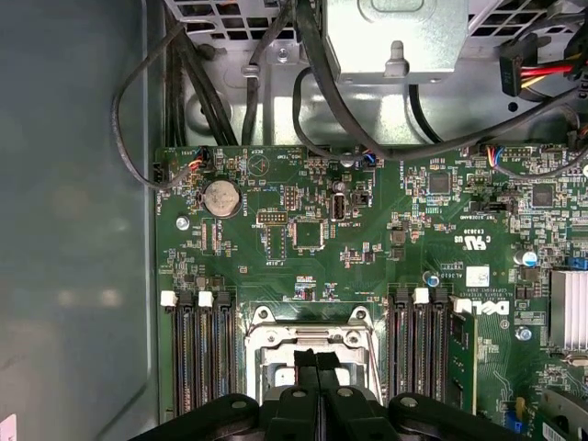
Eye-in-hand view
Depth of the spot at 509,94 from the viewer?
~0.177 m.
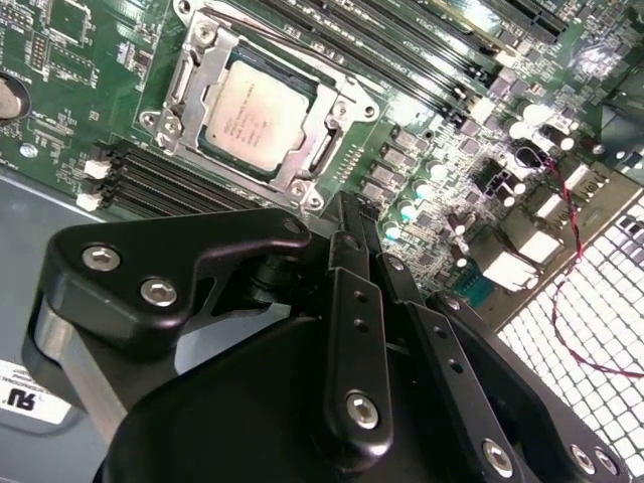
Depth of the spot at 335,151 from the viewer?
~0.198 m.
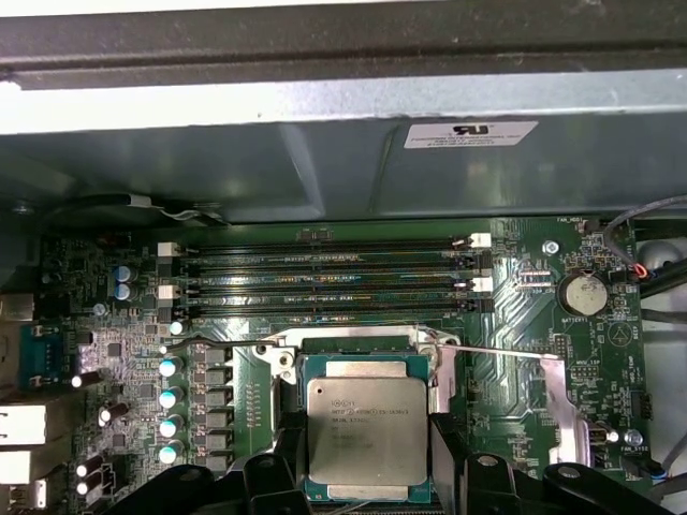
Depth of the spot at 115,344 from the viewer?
~0.215 m.
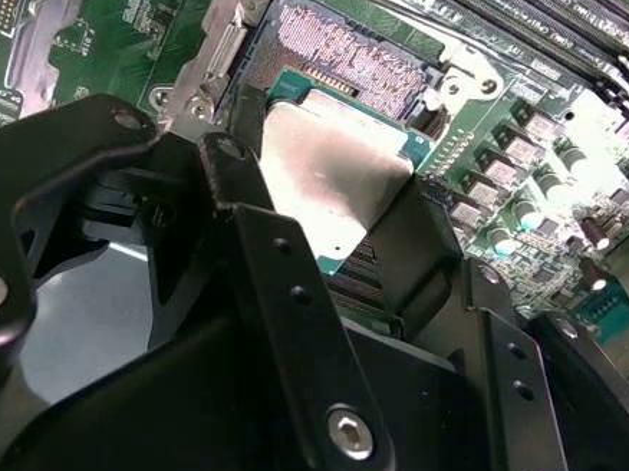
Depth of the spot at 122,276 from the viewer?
~0.214 m.
